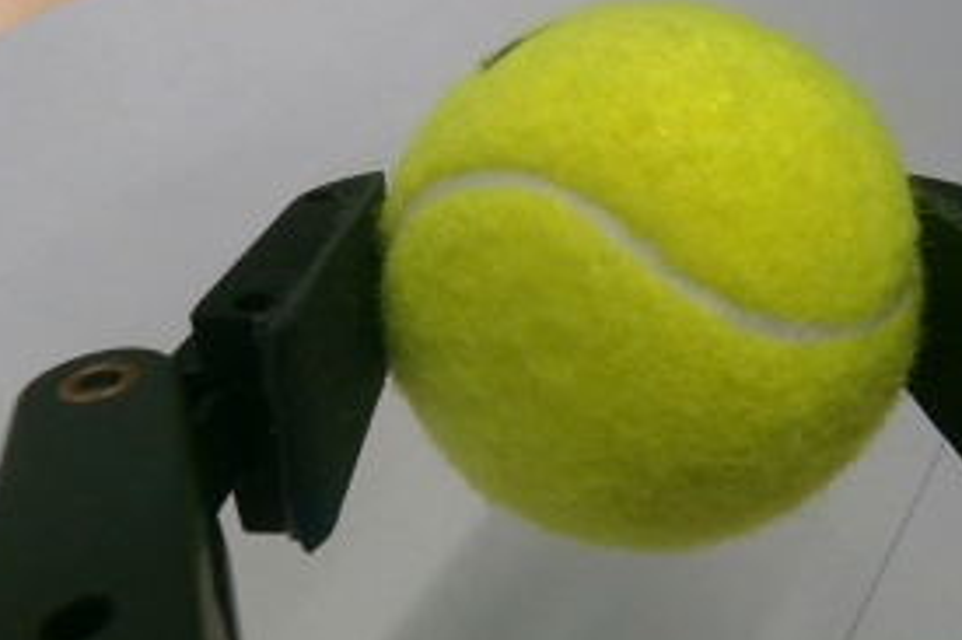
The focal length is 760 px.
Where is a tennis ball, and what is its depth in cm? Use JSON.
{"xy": [648, 302], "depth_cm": 7.9}
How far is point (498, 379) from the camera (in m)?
0.09
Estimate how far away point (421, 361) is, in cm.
9.4
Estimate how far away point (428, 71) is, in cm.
25.2
